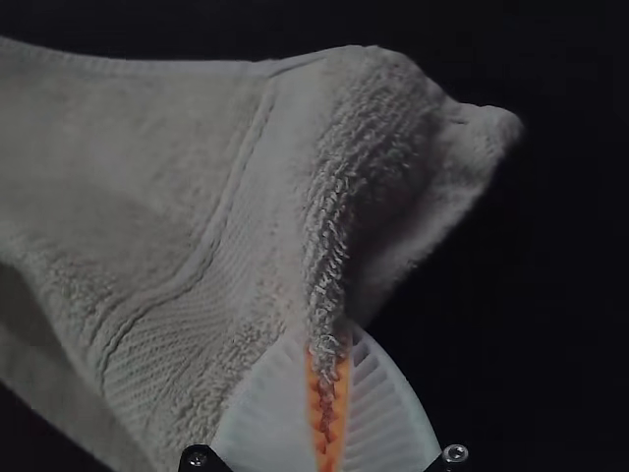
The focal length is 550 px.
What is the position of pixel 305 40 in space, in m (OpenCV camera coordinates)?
(-0.006, -0.077, 0.190)

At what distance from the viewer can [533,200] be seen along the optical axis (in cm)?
16.2

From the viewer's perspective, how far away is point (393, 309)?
17.0 centimetres

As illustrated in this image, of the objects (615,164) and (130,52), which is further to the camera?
(130,52)

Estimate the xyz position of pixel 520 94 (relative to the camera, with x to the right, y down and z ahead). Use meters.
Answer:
(0.067, -0.052, 0.166)

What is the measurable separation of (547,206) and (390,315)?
6.2 centimetres

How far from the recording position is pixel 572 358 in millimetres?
154

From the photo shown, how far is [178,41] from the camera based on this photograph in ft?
0.68

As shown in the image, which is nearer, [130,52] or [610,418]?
[610,418]

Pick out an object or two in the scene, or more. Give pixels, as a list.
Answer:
- towel (257, 206)

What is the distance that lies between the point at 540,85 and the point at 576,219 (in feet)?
0.16

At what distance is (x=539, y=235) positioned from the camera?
6.33 inches

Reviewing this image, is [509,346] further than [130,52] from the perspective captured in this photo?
No

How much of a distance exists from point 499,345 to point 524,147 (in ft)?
0.21

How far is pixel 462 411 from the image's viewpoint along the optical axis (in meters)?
0.16

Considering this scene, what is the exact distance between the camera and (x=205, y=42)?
20.2cm

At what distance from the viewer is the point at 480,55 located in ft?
0.56

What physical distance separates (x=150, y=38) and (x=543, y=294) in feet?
0.62
